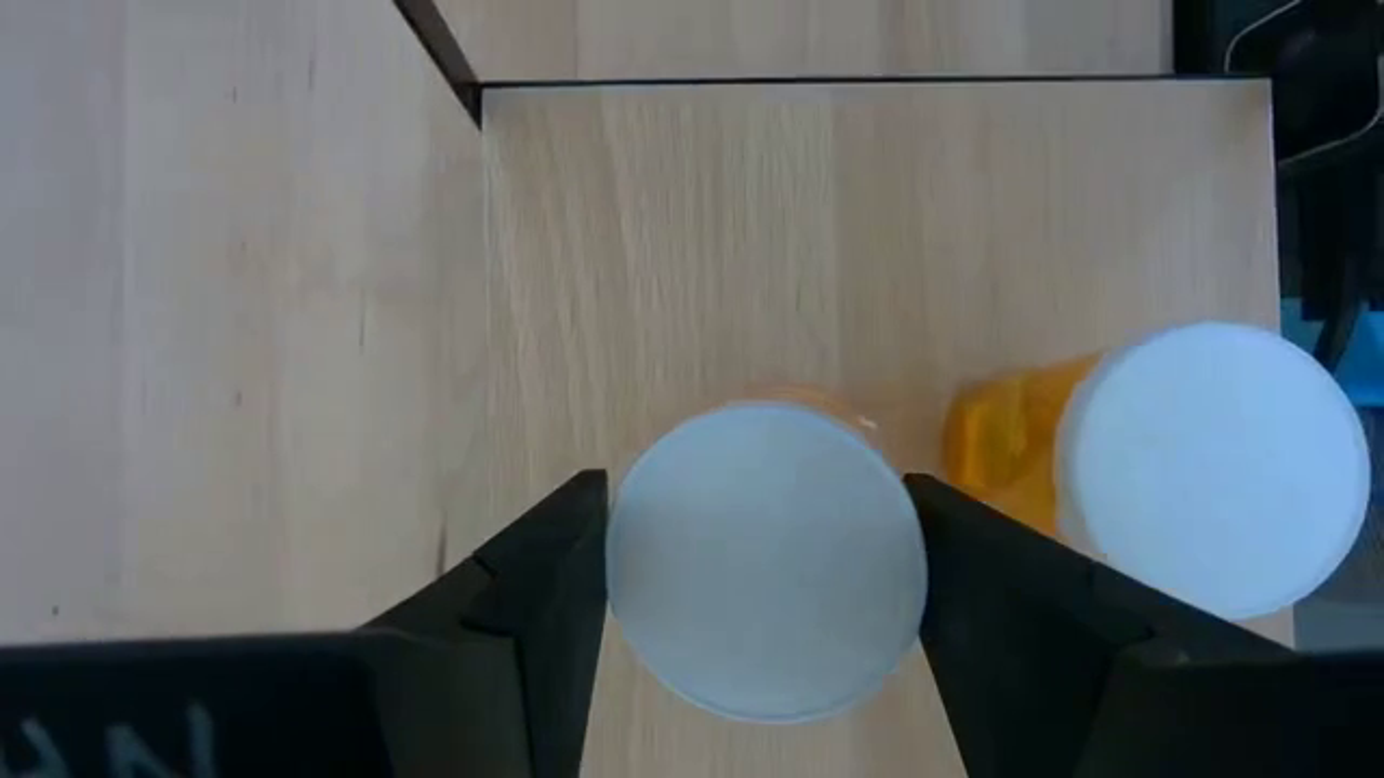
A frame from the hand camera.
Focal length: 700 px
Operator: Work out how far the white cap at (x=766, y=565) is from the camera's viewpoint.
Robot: 93 mm
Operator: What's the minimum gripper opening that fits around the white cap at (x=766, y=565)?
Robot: 42 mm
